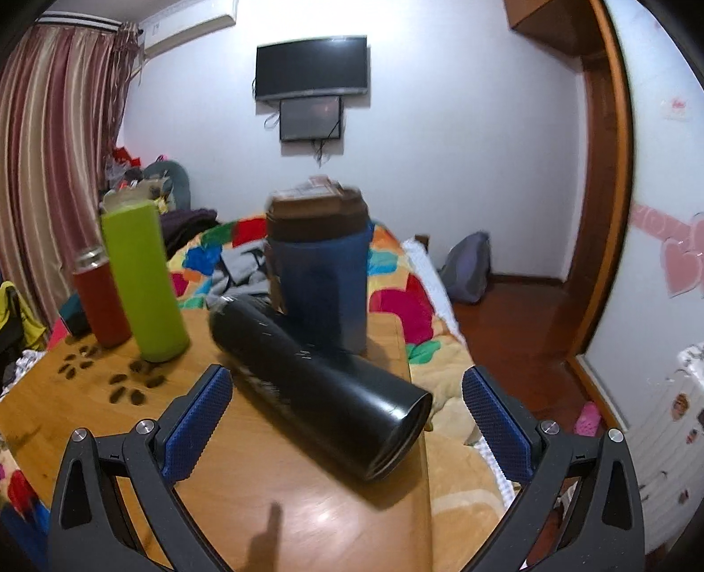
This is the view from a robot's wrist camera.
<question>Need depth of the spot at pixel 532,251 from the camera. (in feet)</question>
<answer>6.0 feet</answer>
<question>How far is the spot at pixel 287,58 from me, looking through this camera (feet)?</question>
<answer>4.2 feet</answer>
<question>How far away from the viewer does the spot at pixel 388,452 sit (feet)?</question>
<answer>0.4 feet</answer>
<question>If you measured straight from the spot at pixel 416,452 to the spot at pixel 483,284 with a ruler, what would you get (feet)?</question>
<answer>5.5 feet</answer>
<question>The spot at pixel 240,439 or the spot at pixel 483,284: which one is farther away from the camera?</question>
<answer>the spot at pixel 483,284</answer>
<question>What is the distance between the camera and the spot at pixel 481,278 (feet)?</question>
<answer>5.3 feet</answer>
